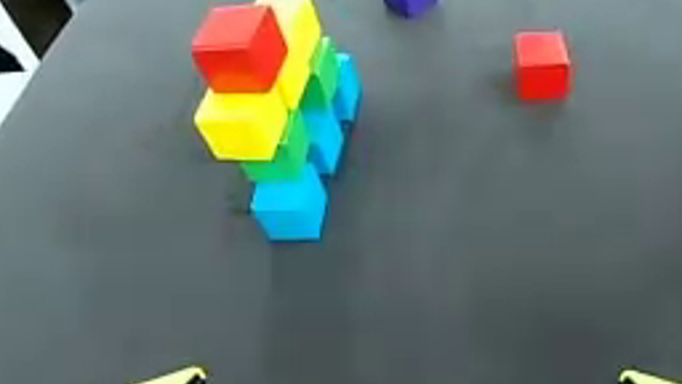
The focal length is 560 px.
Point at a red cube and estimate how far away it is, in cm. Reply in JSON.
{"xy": [238, 41], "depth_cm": 22.8}
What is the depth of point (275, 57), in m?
0.250
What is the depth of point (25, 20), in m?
1.654
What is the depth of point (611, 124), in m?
0.322
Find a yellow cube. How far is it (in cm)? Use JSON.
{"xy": [243, 124], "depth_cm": 24.2}
